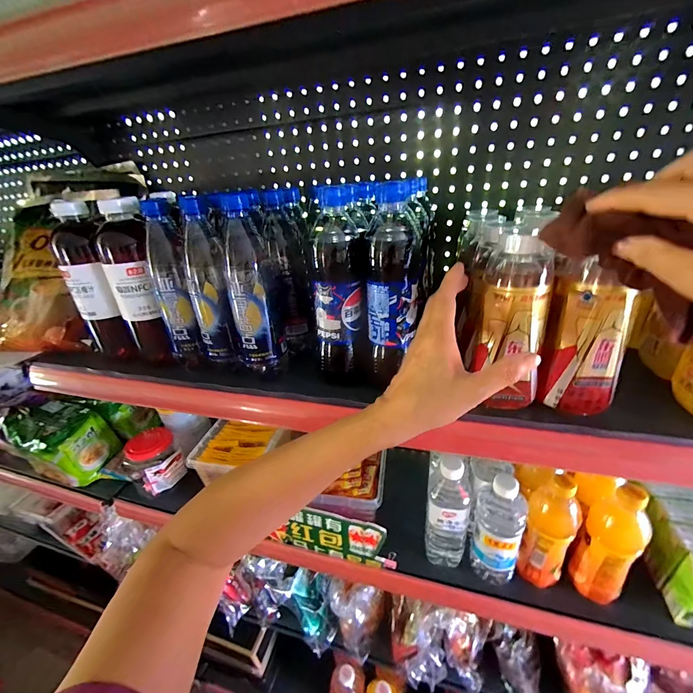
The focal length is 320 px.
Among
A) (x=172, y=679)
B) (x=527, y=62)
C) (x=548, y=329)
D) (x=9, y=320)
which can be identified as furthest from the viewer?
(x=9, y=320)

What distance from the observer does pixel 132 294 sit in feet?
1.529

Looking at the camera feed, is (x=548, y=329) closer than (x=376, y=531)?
Yes

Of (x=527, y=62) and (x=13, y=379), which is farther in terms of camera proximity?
(x=13, y=379)

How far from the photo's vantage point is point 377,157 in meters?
0.515

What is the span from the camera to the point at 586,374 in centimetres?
31.7

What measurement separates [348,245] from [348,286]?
4.5 cm

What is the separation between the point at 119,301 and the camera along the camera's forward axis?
479mm

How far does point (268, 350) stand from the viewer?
0.432m

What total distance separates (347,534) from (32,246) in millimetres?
812

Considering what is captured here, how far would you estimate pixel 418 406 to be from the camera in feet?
0.831

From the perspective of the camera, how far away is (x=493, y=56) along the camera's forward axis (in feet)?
1.384

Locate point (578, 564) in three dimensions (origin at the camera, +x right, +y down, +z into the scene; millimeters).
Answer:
(349, 329, 484)

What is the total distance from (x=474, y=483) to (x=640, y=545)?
8.03 inches

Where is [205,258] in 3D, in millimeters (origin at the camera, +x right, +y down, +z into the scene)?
(-185, -116, 421)

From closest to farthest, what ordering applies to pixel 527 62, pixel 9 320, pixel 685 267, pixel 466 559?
pixel 685 267
pixel 527 62
pixel 466 559
pixel 9 320

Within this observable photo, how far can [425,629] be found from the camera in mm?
622

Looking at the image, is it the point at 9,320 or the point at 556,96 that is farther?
the point at 9,320

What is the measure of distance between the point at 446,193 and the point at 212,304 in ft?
1.288

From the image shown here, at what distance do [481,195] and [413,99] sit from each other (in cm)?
17.2

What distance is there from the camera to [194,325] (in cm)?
45.9

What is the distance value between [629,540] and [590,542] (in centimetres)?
5.1

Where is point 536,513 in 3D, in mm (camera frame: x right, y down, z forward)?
(272, 239, 460)
